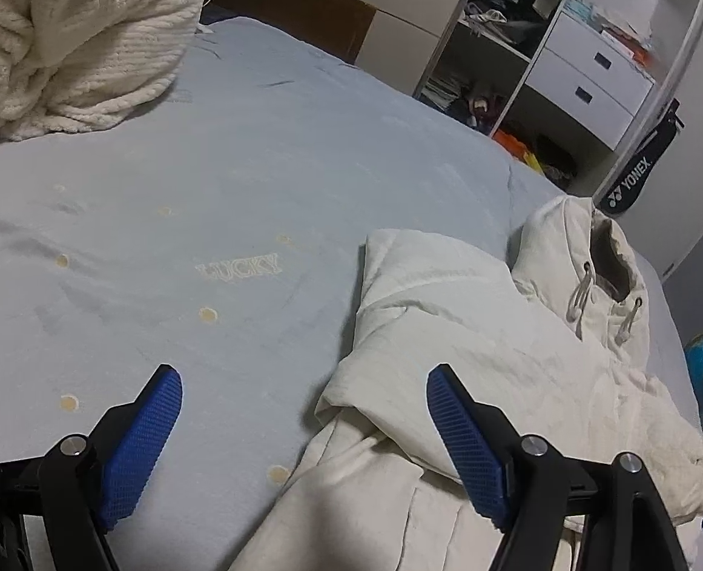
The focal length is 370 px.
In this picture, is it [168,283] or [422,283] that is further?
[422,283]

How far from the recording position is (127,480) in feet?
0.22

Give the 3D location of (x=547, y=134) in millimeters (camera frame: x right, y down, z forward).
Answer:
(1067, -781, 1678)

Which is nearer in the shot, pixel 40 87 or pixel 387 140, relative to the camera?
pixel 40 87

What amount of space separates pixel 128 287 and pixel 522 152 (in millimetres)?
1698

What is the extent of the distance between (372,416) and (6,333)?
0.23 meters

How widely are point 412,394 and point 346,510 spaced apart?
75 mm

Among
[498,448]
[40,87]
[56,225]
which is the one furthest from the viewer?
[40,87]

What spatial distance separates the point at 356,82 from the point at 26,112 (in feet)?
2.34

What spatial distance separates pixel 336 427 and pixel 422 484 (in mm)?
59

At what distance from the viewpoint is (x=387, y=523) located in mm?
157

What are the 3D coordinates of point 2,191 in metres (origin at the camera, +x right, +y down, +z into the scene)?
(-0.319, -0.087, 0.224)

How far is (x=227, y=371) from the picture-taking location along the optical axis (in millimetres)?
219

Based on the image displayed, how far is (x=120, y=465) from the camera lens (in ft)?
0.21

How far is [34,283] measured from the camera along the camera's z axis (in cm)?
18.9

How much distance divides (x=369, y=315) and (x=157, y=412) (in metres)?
0.18

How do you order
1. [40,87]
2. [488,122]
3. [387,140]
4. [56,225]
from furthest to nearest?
1. [488,122]
2. [387,140]
3. [40,87]
4. [56,225]

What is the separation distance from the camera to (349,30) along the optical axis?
0.89 metres

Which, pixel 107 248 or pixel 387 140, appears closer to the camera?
pixel 107 248

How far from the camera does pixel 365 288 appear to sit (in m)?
0.29

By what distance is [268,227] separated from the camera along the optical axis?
333mm

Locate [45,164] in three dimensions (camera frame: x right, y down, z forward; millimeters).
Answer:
(-310, -126, 273)

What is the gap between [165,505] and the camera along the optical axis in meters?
0.15
